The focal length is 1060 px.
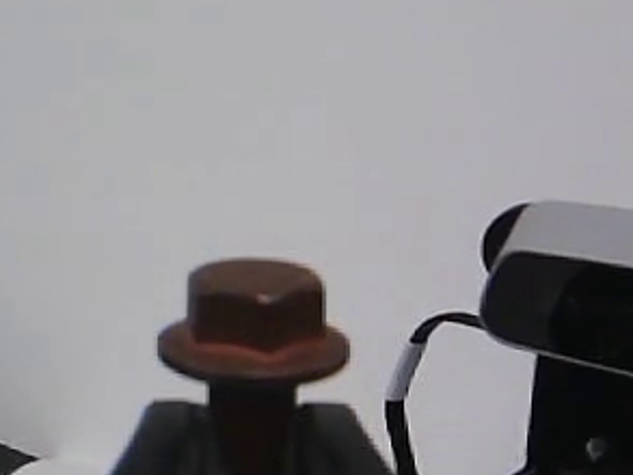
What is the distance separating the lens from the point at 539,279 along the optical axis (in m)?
0.205

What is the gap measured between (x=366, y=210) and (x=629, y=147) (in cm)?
15.5

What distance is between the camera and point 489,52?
0.614 m

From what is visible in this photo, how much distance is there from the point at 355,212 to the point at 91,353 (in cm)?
22.6

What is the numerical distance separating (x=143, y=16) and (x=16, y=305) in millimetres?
237

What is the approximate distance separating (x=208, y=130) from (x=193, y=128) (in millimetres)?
11

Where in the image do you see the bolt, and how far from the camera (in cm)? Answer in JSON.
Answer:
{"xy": [253, 327], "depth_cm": 10.9}

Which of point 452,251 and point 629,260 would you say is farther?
point 452,251

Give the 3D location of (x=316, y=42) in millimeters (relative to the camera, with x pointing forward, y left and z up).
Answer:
(648, 0, 119)

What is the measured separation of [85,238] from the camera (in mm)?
734

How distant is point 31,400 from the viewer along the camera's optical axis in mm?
777

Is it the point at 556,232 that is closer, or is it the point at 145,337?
the point at 556,232

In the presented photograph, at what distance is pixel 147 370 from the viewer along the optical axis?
2.424ft

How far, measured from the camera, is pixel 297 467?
0.344 ft

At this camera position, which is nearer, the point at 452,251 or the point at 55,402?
the point at 452,251

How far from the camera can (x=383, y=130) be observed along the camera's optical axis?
64.5 centimetres

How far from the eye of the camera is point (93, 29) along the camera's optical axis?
0.697 metres

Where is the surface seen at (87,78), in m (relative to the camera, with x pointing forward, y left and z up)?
(0.707, 0.155, 0.107)
